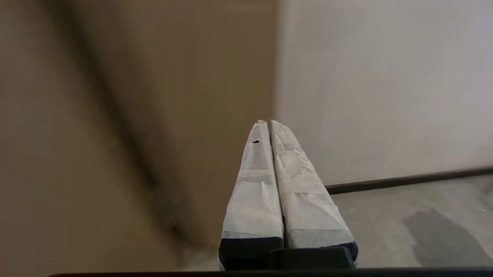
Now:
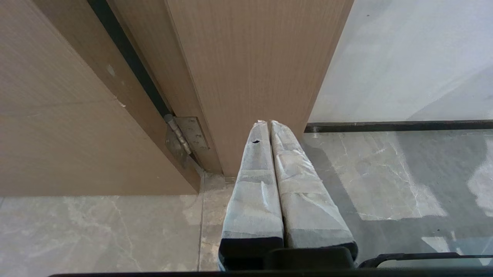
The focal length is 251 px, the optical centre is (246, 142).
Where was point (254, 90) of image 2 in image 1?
[224, 156]
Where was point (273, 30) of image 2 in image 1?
[229, 110]
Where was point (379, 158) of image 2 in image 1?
[352, 217]
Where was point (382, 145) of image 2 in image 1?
[351, 205]
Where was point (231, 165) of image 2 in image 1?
[213, 234]
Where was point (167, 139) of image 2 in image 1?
[153, 207]
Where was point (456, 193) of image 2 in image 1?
[428, 243]
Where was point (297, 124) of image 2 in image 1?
hidden
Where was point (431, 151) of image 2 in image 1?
[397, 206]
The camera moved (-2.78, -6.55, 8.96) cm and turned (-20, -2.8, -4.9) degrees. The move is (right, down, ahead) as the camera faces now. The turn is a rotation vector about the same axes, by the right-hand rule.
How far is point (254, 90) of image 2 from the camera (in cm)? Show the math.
Same point in image 1: (224, 156)
Lens distortion: small
Corrected for the turn = (224, 156) rotated by (20, 2.8, 4.9) degrees = (238, 65)
Parallax in y = 65 - 90 = -25 px
Pixels from centre = 65 - 142 = -77 px
Depth = (focal length × move down - pixels from centre × move ahead) / parallax = (251 × (-6.55) - (-77) × 8.96) / (-25) = (-1644.05 - (-689.92)) / (-25) = -954.13 / (-25) = 38.2 cm
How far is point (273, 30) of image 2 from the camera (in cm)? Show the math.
Same point in image 1: (229, 110)
Lens distortion: small
Corrected for the turn = (229, 110) rotated by (20, 2.8, 4.9) degrees = (247, 12)
Parallax in x = 247 - 273 = -26 px
Pixels from centre = 247 - 246 = 1 px
Depth = (focal length × move right - pixels from centre × move ahead) / parallax = (251 × (-2.78) - 1 × 8.96) / (-26) = (-697.78 - 8.96) / (-26) = -706.74 / (-26) = 27.2 cm
